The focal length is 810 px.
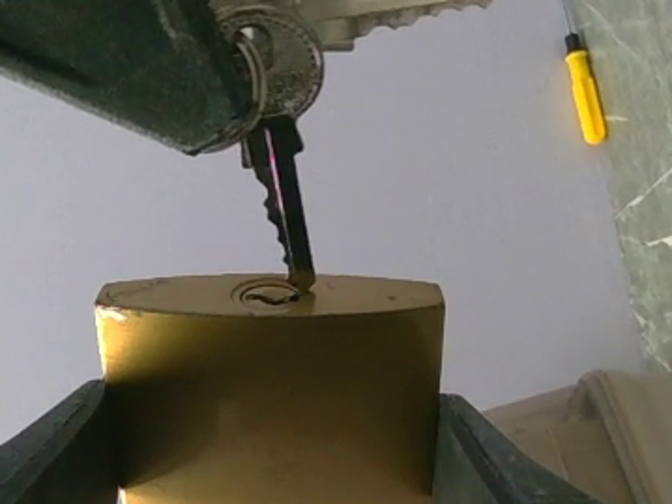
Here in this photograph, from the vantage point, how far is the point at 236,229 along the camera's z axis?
69.8cm

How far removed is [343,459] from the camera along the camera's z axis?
0.419 ft

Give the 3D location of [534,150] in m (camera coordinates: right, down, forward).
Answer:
(0.177, -0.089, 0.735)

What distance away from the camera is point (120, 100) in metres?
0.115

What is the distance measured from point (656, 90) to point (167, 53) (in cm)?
57.7

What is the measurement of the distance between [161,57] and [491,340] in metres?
0.629

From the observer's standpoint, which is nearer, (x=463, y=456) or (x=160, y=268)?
(x=463, y=456)

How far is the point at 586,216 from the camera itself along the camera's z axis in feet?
2.399

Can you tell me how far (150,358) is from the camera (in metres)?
0.127

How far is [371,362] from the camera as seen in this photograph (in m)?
0.126

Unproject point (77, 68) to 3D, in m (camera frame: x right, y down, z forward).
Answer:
(-0.036, -0.026, 0.115)

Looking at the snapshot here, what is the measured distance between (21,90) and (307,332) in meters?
0.636

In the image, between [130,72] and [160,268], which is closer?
[130,72]

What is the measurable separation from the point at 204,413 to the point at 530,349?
621mm

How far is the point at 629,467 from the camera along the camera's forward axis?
0.478m

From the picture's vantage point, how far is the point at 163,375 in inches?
4.97

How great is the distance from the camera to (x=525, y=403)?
52.9cm

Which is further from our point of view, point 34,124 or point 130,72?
point 34,124

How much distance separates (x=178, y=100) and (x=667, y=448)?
1.478 feet

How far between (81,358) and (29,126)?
0.201m

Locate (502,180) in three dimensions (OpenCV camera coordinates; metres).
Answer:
(0.148, -0.062, 0.730)
